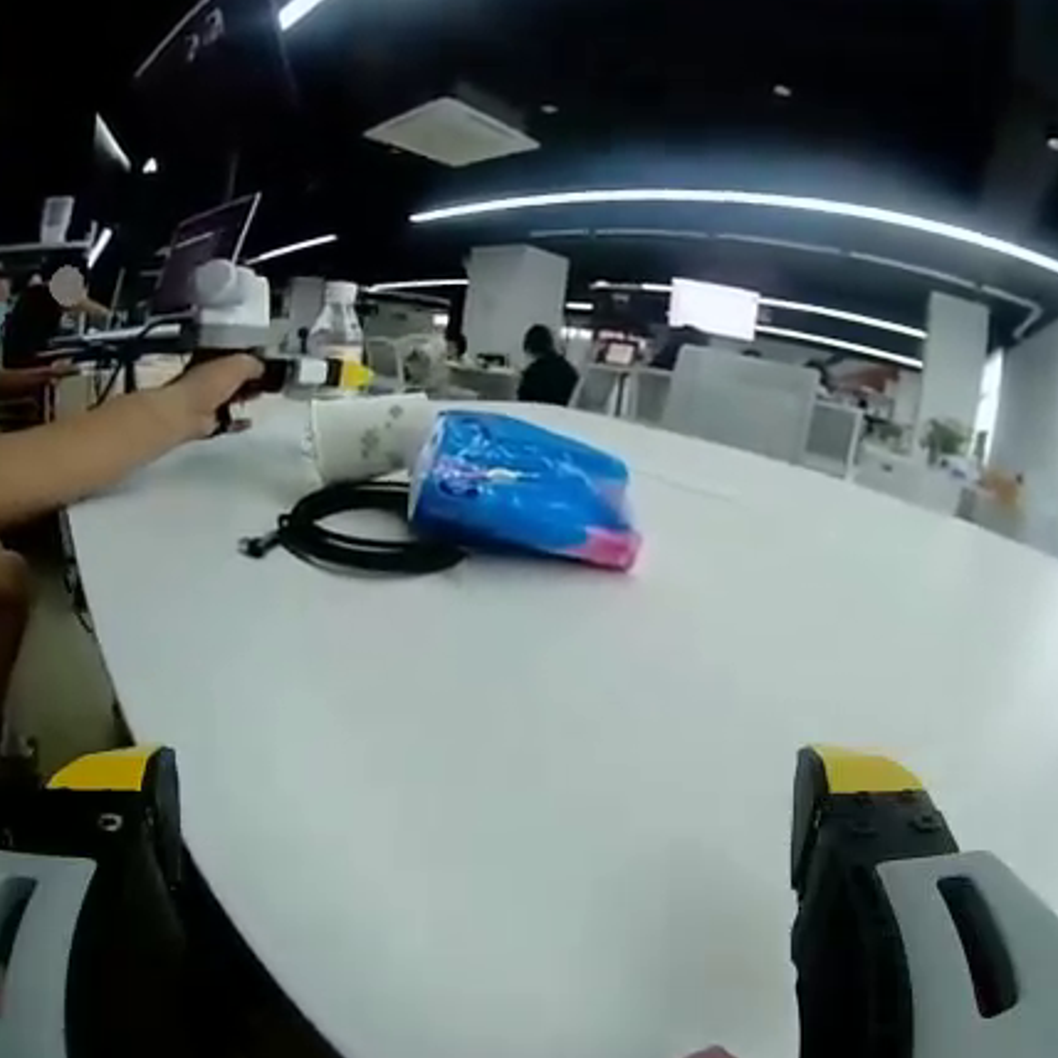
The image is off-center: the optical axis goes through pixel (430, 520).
Where is the paper cup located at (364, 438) located with respect to the camera? Answer as x, y, z in inches, with axes x right, y down, z forward. Answer: (-3.0, -2.4, 14.2)
Estimate the camera-relative 3D coordinates of the blue plastic packet. Units: inches. Axes: x right, y down, z forward. Answer: (0.5, -1.1, 11.9)
